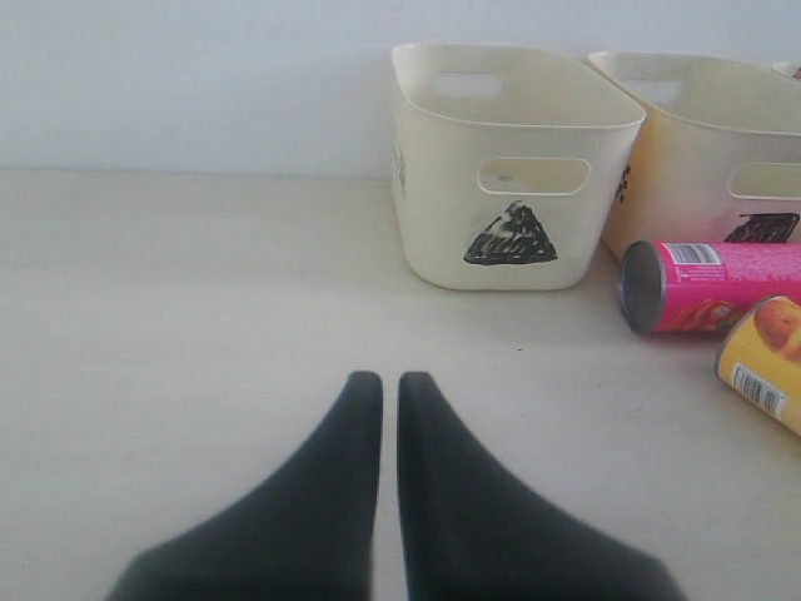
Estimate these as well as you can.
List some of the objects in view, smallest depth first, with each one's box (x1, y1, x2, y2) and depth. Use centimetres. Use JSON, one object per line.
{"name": "yellow can", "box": [716, 297, 801, 436], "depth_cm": 38.5}
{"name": "pink can", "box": [618, 242, 801, 333], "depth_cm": 42.7}
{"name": "white plastic bin", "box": [589, 53, 801, 258], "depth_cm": 44.9}
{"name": "white plastic bin", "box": [392, 45, 645, 289], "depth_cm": 55.8}

